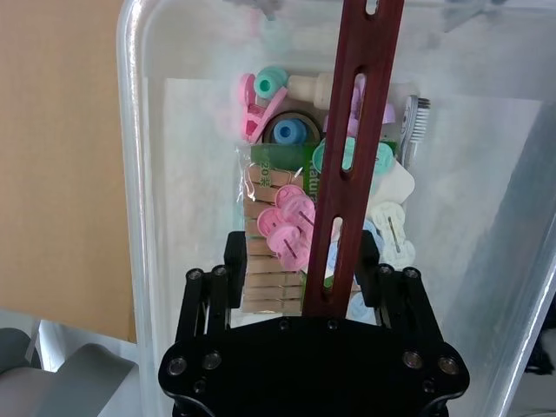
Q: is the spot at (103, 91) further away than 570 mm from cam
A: no
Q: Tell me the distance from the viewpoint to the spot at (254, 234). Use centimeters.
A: 27.5
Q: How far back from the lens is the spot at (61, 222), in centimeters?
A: 39.5
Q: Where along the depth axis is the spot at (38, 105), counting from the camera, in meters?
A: 0.350
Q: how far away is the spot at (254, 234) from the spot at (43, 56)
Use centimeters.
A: 27.7
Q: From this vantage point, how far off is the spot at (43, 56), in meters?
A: 0.331
